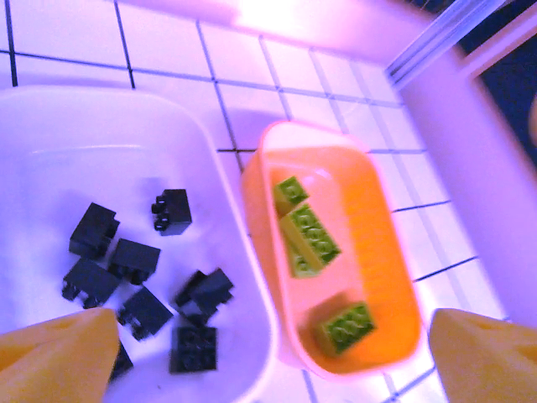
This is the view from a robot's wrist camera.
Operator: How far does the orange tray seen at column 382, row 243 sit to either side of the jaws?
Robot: right: 12.6cm
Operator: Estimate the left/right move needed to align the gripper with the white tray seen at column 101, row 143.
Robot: left: 14.7cm
